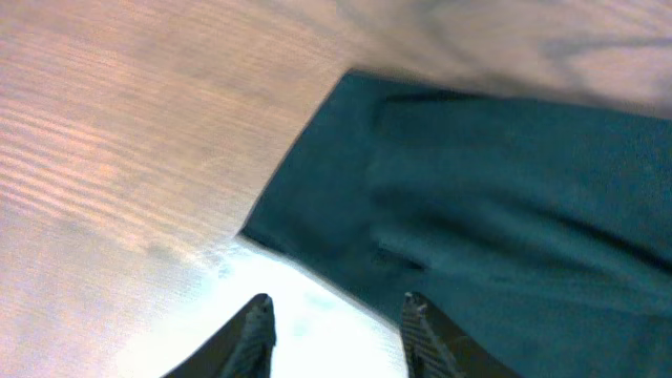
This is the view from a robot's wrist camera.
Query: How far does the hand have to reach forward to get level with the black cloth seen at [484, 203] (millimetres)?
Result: Around 167 millimetres forward.
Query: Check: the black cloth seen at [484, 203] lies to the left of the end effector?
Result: No.
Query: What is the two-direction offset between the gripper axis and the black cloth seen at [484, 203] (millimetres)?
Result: You'd move 116 millimetres right and 56 millimetres down.
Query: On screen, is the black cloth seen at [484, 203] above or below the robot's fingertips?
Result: In the frame, the black cloth seen at [484, 203] is above the robot's fingertips.
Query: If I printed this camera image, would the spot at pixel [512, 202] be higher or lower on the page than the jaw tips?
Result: The spot at pixel [512, 202] is higher in the camera image.
